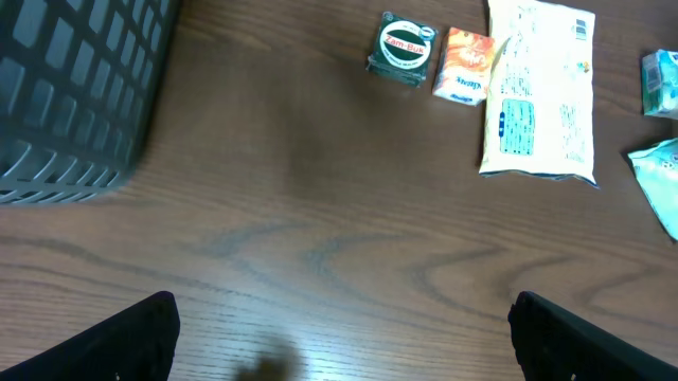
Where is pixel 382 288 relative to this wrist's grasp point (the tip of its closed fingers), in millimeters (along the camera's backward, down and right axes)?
(-256, 65, 43)

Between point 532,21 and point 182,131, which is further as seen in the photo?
point 532,21

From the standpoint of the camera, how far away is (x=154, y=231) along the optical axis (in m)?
0.33

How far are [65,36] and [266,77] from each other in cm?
19.5

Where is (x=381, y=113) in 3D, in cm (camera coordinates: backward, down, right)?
(-37.6, -8.5, 4.4)

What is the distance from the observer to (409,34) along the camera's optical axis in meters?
0.36

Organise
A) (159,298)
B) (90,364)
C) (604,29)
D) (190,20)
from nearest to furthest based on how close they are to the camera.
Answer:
(90,364) < (159,298) < (190,20) < (604,29)

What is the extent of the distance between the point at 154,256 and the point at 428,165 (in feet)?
0.96

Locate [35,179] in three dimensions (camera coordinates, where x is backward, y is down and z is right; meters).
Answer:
(-0.202, -0.007, -0.182)

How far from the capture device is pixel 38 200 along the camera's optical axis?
0.24m

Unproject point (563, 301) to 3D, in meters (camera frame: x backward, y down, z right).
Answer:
(-0.372, 0.120, 0.242)

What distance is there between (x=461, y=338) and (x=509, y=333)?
5.3 centimetres

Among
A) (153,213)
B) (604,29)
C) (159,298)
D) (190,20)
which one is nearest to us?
(159,298)

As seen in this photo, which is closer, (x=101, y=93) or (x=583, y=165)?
(x=101, y=93)

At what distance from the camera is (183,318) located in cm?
32.6

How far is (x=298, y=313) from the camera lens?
338 mm

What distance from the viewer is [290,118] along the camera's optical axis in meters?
0.36

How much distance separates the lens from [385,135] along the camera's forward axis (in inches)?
14.68

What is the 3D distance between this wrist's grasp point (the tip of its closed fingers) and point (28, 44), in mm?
197

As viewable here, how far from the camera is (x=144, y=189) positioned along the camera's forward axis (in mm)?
337

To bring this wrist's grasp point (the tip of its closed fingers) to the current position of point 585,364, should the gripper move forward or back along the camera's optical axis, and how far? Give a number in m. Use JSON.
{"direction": "back", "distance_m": 0.031}

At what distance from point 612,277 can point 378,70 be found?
35.0 centimetres

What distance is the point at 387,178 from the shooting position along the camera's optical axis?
36.7cm

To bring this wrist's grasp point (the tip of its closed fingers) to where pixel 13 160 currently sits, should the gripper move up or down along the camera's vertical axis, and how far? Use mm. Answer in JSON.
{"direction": "up", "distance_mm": 50}

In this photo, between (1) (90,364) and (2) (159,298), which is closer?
(1) (90,364)

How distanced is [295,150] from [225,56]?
0.413 ft

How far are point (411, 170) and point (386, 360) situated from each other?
196 millimetres
